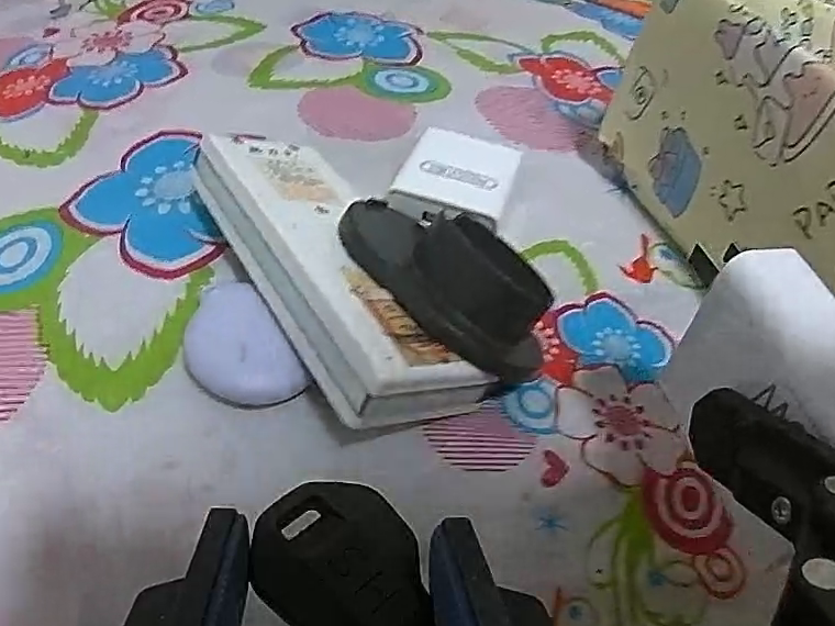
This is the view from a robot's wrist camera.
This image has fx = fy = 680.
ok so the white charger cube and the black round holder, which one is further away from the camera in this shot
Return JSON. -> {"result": "white charger cube"}
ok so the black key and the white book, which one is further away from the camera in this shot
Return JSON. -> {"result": "white book"}
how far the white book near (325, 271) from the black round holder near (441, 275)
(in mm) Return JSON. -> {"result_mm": 30}
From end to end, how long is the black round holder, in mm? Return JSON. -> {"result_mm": 67}
